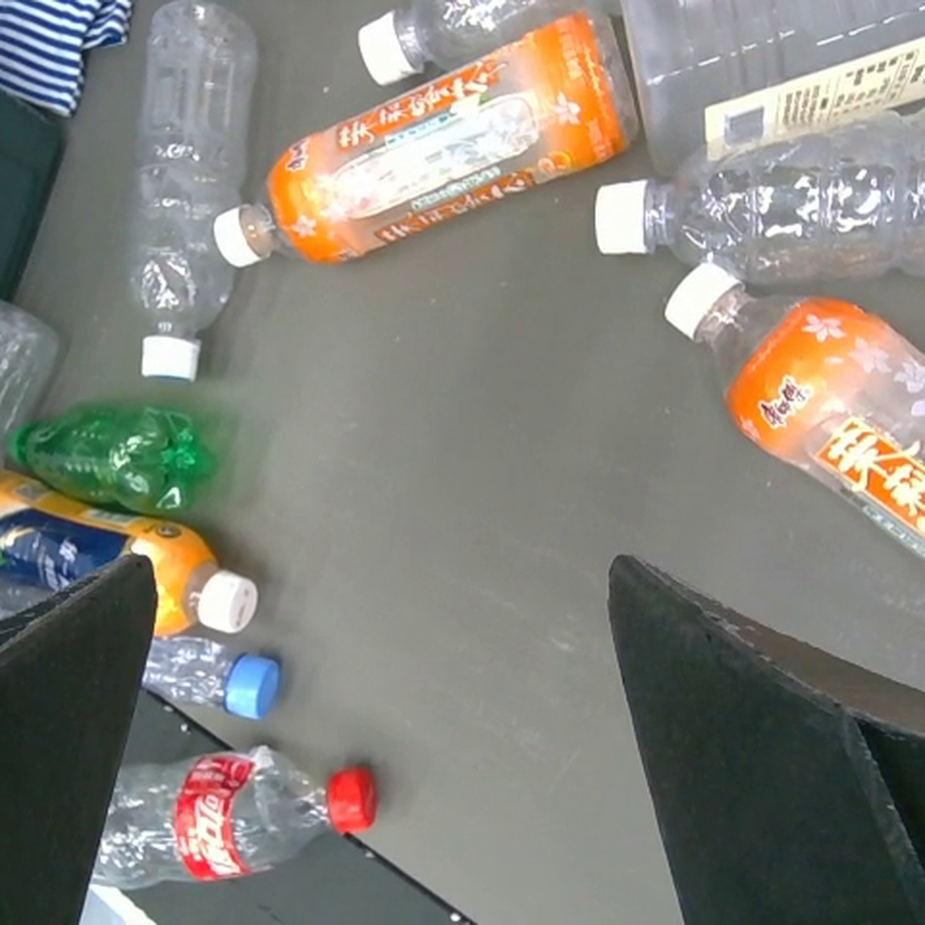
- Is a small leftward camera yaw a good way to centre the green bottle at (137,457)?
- yes
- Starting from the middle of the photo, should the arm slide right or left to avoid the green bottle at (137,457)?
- right
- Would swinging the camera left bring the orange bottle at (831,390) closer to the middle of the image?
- no
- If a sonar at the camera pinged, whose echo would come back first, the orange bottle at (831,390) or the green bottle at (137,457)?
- the orange bottle
